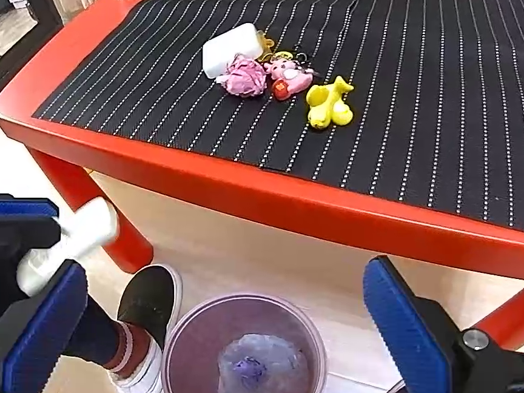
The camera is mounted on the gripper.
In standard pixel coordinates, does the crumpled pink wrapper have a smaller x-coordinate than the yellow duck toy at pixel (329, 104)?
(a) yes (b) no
a
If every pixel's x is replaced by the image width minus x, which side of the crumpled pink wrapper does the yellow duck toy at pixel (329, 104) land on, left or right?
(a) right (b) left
b
